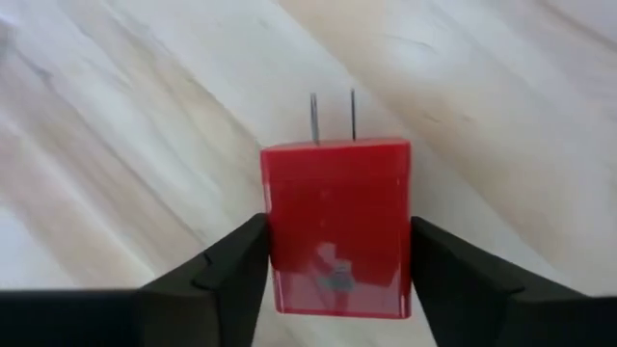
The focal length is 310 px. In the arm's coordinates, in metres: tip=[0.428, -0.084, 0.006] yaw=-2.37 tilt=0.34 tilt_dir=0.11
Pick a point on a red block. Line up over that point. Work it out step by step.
Red block: at (336, 226)
Where the gripper would land: (338, 227)
Gap right in the picture ≈ 0.002 m
Gap up in the picture ≈ 0.005 m
Picture right, in the arm's axes = (cos(yaw), sin(yaw)) = (cos(-2.37), sin(-2.37)) = (-0.717, -0.697)
Picture up, in the arm's axes = (-sin(yaw), cos(yaw)) = (0.697, -0.717)
Move = gap right · picture right + gap up · picture up = 0.002 · (-0.717, -0.697) + 0.005 · (0.697, -0.717) = (0.002, -0.005) m
Target = tip + move = (0.428, -0.084) + (0.002, -0.005) = (0.430, -0.089) m
Length of the move = √(0.002² + (-0.005)²) = 0.005 m
Already lined up (within 0.02 m)? 0.005 < 0.02, so yes
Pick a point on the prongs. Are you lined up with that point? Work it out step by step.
Prongs: at (314, 119)
Where the gripper would land: (338, 227)
Gap right in the picture ≈ -0.013 m
Gap up in the picture ≈ 0.037 m
Picture right, in the arm's axes = (cos(yaw), sin(yaw)) = (cos(-2.37), sin(-2.37)) = (-0.717, -0.697)
Picture up, in the arm's axes = (-sin(yaw), cos(yaw)) = (0.697, -0.717)
Move = gap right · picture right + gap up · picture up = -0.013 · (-0.717, -0.697) + 0.037 · (0.697, -0.717) = (0.035, -0.017) m
Target = tip + move = (0.428, -0.084) + (0.035, -0.017) = (0.463, -0.101) m
Length of the move = √(0.035² + (-0.017)²) = 0.039 m
Lined up (within 0.02 m)? 0.039 ≥ 0.02, so no
